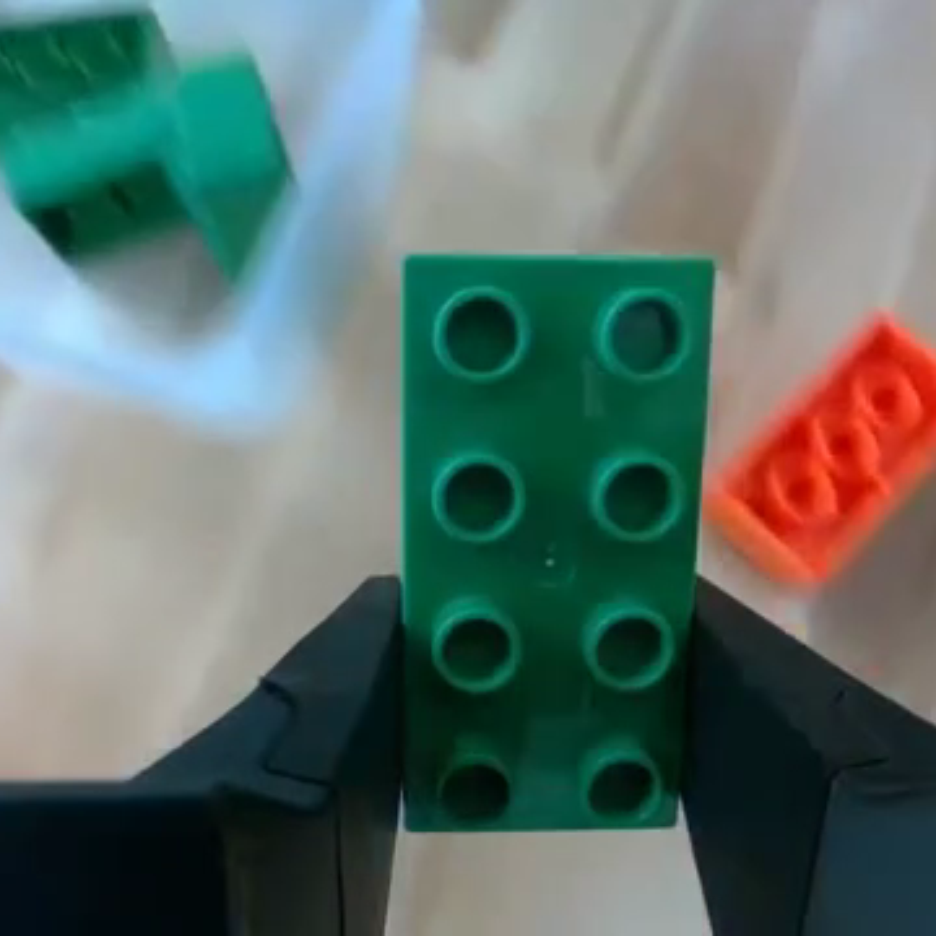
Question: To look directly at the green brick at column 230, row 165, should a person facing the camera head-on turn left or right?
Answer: right

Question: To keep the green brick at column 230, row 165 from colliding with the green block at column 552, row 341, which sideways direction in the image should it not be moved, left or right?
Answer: right

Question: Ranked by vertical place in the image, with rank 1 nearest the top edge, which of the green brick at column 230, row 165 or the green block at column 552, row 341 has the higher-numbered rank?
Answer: the green block

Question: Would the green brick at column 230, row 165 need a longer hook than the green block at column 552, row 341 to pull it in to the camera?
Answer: yes

